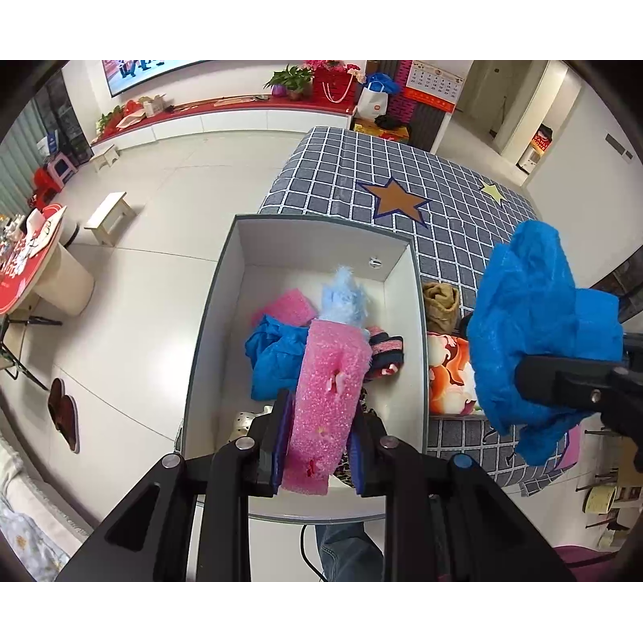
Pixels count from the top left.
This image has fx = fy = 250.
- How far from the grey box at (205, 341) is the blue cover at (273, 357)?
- About 2.6 inches apart.
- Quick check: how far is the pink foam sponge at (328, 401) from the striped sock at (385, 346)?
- approx 7.4 inches
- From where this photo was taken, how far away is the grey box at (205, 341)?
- Estimated at 7.8 inches.
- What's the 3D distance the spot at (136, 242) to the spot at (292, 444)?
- They're about 55.6 inches apart.
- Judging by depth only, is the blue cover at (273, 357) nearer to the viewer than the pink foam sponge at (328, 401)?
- nope
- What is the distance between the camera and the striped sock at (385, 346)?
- I'd say 9.9 inches.
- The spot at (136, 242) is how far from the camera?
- 39.1 inches, roughly.
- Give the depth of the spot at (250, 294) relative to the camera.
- 12.2 inches.
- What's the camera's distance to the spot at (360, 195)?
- Roughly 15.8 inches.
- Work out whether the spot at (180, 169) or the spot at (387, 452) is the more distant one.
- The spot at (180, 169), it's more distant.
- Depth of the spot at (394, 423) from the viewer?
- 9.8 inches or so.
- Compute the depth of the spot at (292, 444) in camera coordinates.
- About 3.2 inches from the camera.
